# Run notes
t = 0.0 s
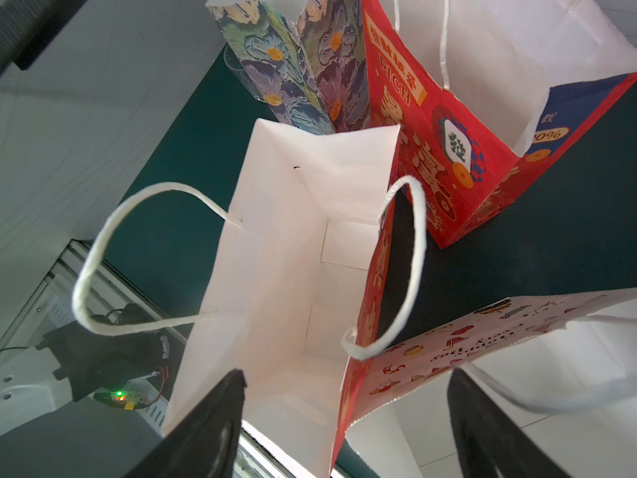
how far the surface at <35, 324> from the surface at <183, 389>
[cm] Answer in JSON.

{"answer_cm": 59.9}

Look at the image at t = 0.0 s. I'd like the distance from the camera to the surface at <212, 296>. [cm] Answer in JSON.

{"answer_cm": 21.1}

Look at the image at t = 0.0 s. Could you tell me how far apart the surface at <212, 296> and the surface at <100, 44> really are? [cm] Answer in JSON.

{"answer_cm": 53.7}

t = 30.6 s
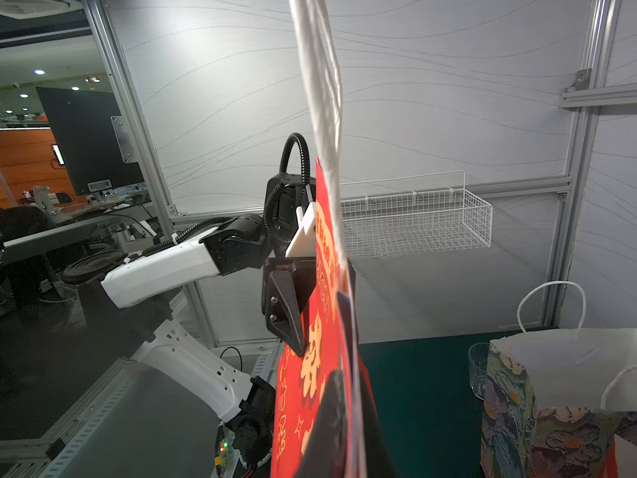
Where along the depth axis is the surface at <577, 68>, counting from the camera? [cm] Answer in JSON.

{"answer_cm": 53.6}

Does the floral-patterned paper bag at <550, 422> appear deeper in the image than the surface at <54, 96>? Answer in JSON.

{"answer": false}

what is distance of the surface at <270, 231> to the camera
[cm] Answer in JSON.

{"answer_cm": 35.0}

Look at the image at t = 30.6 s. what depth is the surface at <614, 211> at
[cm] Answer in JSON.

{"answer_cm": 52.0}

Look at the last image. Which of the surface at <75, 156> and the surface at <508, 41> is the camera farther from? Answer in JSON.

{"answer": "surface at <75, 156>"}

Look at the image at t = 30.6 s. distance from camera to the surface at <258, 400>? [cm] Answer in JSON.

{"answer_cm": 51.4}

